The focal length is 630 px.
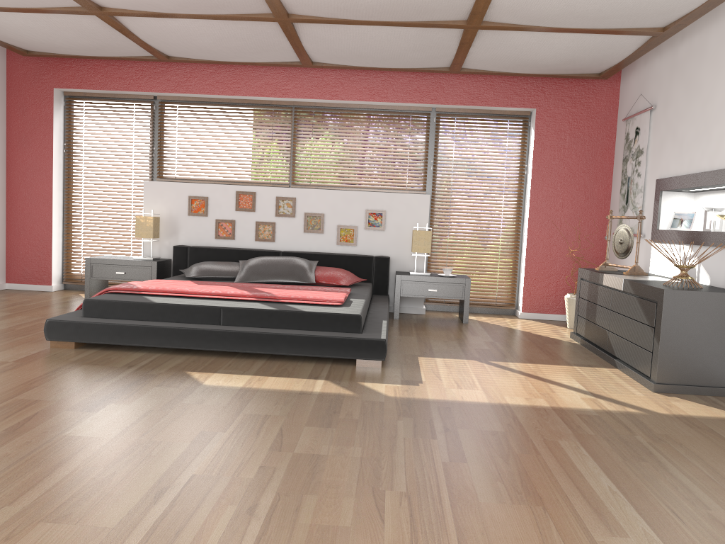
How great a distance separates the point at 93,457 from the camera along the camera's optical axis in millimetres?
2309

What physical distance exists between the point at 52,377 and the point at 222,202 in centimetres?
327

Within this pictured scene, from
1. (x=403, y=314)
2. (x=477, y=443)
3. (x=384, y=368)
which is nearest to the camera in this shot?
(x=477, y=443)

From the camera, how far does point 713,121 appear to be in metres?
4.31

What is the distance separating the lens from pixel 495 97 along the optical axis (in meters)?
6.23

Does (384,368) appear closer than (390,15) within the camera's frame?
Yes

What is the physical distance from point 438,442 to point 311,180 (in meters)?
4.33

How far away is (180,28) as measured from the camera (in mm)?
4952

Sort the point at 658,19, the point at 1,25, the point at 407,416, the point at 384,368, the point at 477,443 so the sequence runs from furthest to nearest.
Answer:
the point at 1,25
the point at 658,19
the point at 384,368
the point at 407,416
the point at 477,443

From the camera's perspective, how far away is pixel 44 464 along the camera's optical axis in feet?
7.32

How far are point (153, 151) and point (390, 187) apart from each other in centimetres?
253

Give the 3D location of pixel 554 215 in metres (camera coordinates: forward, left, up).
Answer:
(6.30, -1.93, 0.56)

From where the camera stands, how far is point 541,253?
20.8 ft

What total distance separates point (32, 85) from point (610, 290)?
5886 millimetres

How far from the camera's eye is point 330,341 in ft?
12.9

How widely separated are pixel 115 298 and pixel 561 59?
3955 mm

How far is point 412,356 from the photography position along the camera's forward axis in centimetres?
432

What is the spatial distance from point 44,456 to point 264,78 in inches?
189

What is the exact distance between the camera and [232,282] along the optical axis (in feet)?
18.2

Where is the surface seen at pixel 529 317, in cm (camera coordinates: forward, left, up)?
(637, -169, -46)

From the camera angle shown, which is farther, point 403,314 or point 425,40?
point 403,314

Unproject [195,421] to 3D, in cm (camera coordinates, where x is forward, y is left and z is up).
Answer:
(277, 74, -66)
